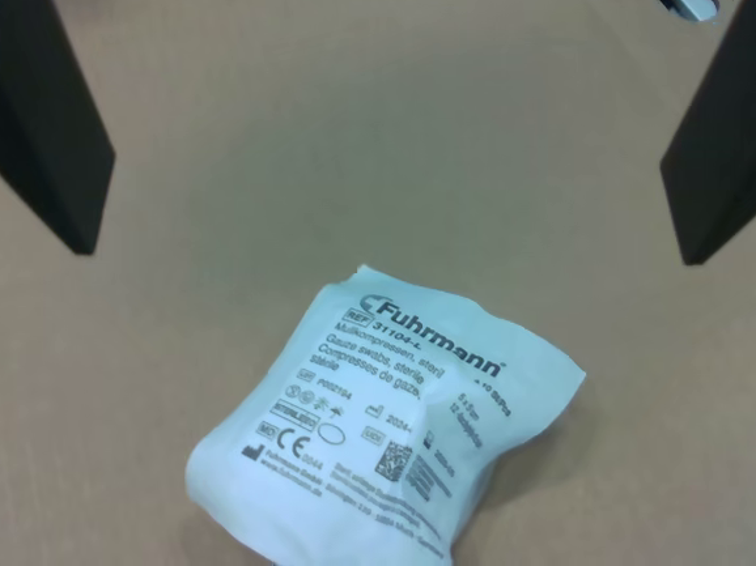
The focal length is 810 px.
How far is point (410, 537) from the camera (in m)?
0.172
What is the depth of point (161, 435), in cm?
21.7
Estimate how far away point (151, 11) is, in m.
0.309
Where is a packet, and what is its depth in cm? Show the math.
Position in the image: (383, 430)
Endpoints: (277, 357), (477, 502)
Size in pixels = sqrt((477 - 277)**2 + (502 - 357)**2) = 247 px
Physical size ~ 6.1 cm
Distance = focal length * physical size / size in pixels = 810 * 6.1 / 247 = 20.0 cm
